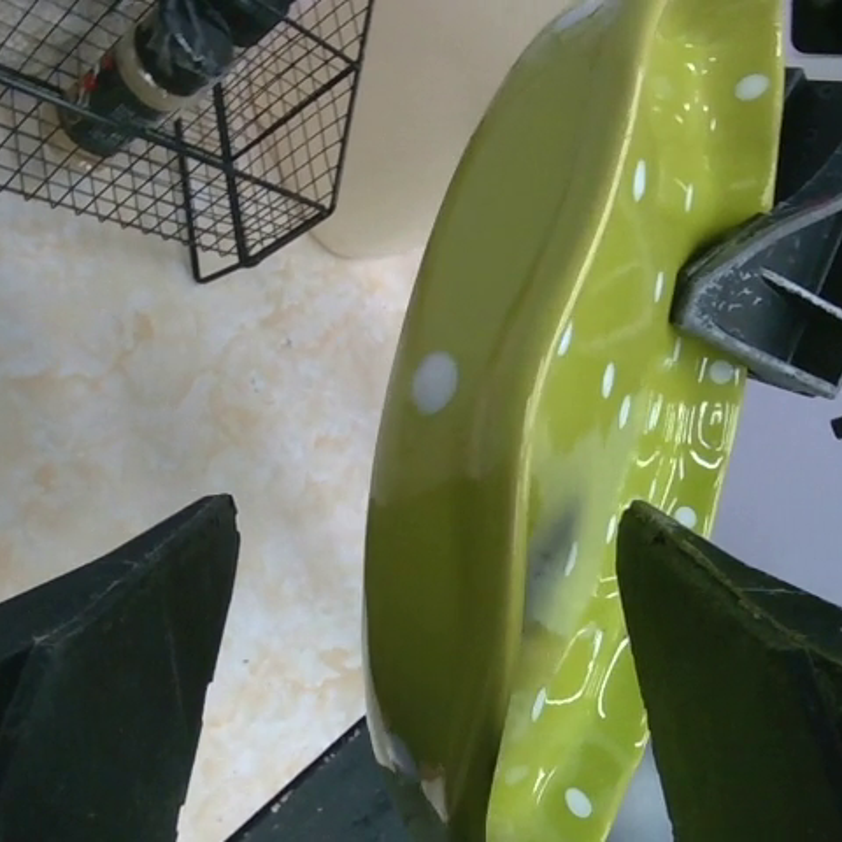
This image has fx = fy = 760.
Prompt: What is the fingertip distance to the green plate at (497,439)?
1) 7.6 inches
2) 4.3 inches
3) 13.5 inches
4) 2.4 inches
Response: 4) 2.4 inches

